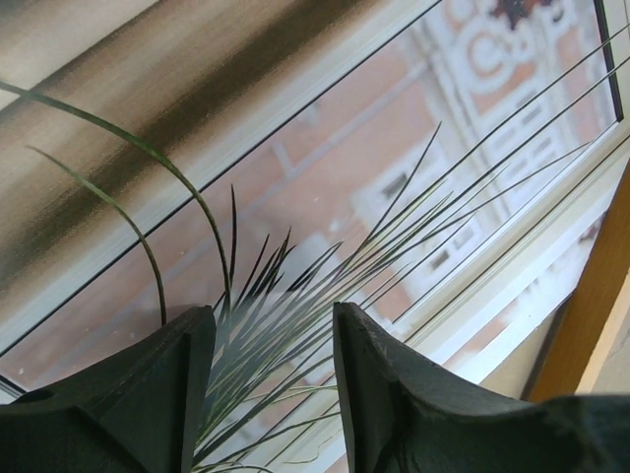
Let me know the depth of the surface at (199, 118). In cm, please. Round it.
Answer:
I'd estimate 13 cm.
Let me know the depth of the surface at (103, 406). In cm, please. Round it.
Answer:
I'd estimate 6 cm.
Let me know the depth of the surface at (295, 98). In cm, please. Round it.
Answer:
I'd estimate 14 cm.
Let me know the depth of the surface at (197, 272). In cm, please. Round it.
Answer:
I'd estimate 14 cm.
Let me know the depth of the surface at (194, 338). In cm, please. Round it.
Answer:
I'd estimate 12 cm.
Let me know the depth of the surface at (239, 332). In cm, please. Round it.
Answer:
I'd estimate 15 cm.
